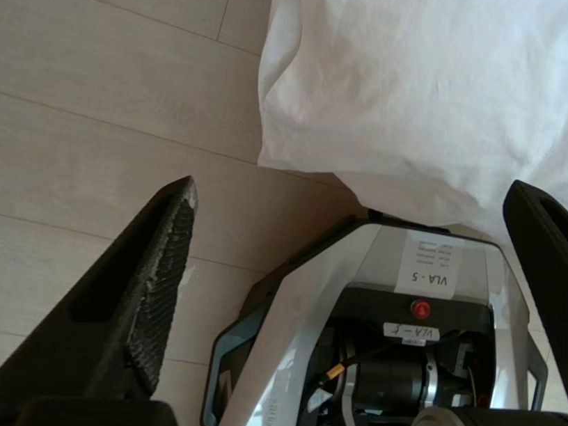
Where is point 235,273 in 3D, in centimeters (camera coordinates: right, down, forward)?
(-9.0, 11.6, 88.3)

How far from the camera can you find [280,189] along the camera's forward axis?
2.882ft

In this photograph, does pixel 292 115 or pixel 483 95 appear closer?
pixel 483 95

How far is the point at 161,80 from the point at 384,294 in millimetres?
536

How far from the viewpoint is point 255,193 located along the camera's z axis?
2.862 ft

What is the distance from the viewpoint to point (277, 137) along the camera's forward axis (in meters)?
0.51

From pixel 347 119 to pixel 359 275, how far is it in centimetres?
32.3

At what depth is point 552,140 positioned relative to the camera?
0.36 metres

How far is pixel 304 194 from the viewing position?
886 millimetres

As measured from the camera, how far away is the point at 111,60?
804 mm

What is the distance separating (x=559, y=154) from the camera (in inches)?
14.36

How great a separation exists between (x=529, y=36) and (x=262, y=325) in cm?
52.8

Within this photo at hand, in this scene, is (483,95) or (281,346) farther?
(281,346)

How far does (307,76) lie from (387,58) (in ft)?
0.34

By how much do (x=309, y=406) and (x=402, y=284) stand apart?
0.833 ft

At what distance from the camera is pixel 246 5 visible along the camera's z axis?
0.83 metres

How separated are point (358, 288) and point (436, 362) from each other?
0.25m

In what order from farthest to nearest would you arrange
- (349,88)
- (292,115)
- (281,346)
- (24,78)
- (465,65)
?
(24,78) > (281,346) > (292,115) > (349,88) > (465,65)

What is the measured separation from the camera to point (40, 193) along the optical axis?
81.7 centimetres

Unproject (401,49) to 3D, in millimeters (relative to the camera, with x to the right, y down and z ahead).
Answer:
(90, -123, 335)

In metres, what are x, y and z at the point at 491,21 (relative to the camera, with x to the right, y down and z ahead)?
(0.148, -0.136, 0.311)

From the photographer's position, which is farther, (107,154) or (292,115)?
(107,154)

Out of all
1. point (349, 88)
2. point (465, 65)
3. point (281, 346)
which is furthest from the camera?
point (281, 346)
